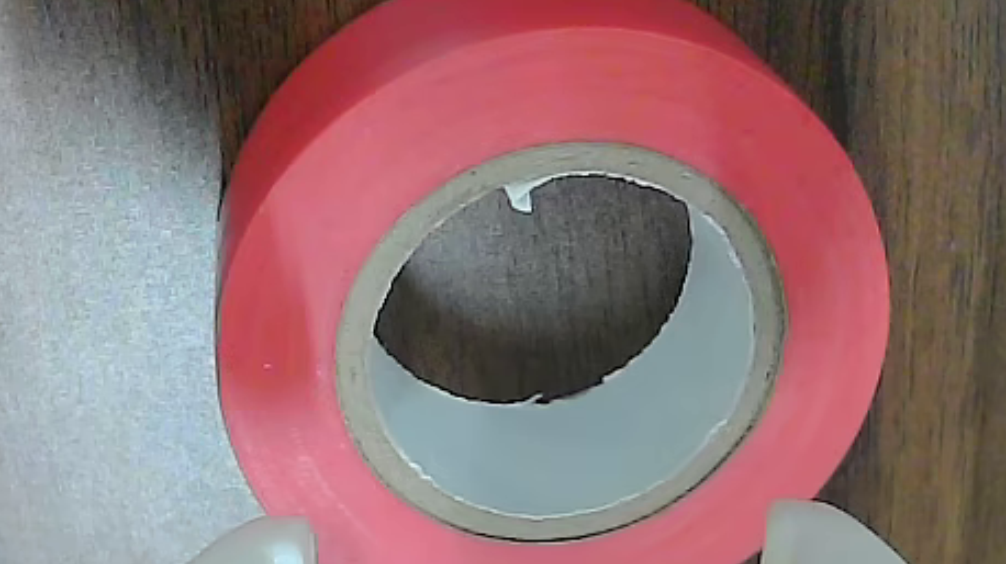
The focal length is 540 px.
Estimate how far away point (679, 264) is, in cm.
14.6
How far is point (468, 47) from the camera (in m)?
0.090
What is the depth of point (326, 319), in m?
0.100
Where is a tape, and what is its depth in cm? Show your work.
Location: (668, 483)
Opposite edges: (220, 298), (888, 298)
Span in pixels = 888 − 220 = 668 px
Actual span ≈ 13.0 cm
Distance = focal length × actual span / span in pixels = 540 × 13.0 / 668 = 10.5 cm
